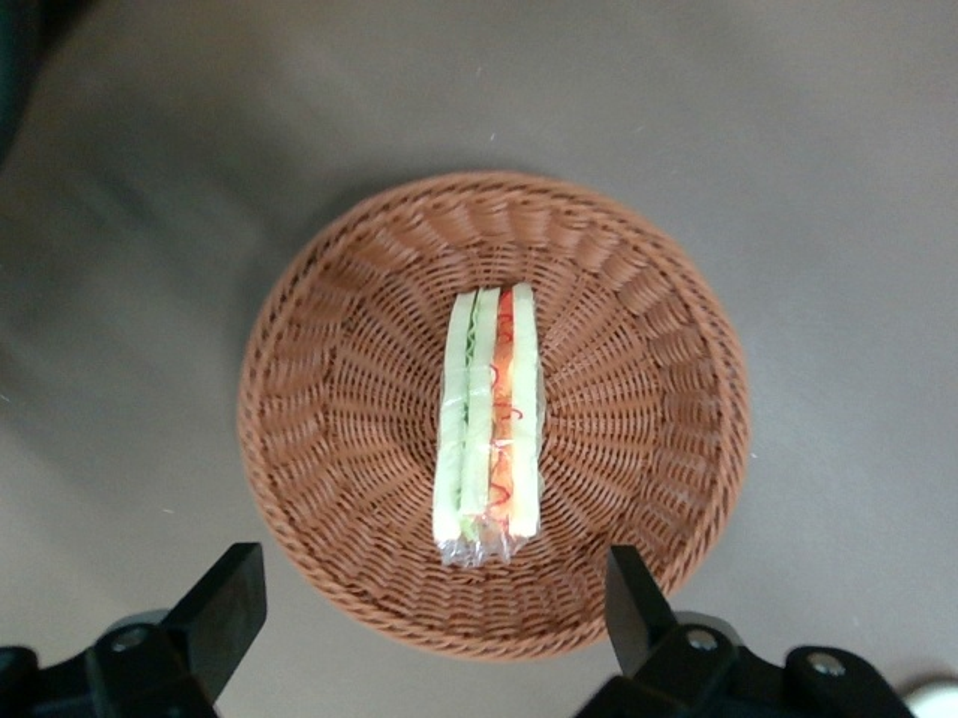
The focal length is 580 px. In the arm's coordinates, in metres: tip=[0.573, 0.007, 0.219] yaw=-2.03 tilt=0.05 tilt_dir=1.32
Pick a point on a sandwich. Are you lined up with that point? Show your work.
Sandwich: at (487, 434)
Spot straight below the gripper: (470, 429)
Offset right in the image ≈ 0.009 m
Offset up in the image ≈ -0.002 m
Image right, in the arm's axes = (cos(yaw), sin(yaw)) = (cos(-2.03), sin(-2.03)) = (-0.443, -0.896)
Image up, in the arm's axes = (-sin(yaw), cos(yaw)) = (0.896, -0.443)
Move = offset right · image right + offset up · image up = 0.009 · (-0.443, -0.896) + (-0.002) · (0.896, -0.443) = (-0.006, -0.007) m
New position = tip + move = (0.573, 0.007) + (-0.006, -0.007) = (0.567, 0.000) m
Length of the move = √((-0.006)² + (-0.007)²) = 0.009 m
Lined up (within 0.02 m)? 0.009 < 0.02, so yes
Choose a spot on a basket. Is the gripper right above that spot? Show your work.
Basket: at (315, 449)
Spot straight below the gripper: (470, 429)
Offset right in the image ≈ -0.106 m
Offset up in the image ≈ -0.038 m
Image right, in the arm's axes = (cos(yaw), sin(yaw)) = (cos(-2.03), sin(-2.03)) = (-0.443, -0.896)
Image up, in the arm's axes = (-sin(yaw), cos(yaw)) = (0.896, -0.443)
Move = offset right · image right + offset up · image up = -0.106 · (-0.443, -0.896) + (-0.038) · (0.896, -0.443) = (0.013, 0.112) m
New position = tip + move = (0.573, 0.007) + (0.013, 0.112) = (0.586, 0.119) m
Length of the move = √(0.013² + 0.112²) = 0.113 m
Lined up (within 0.02 m)? 0.113 ≥ 0.02, so no
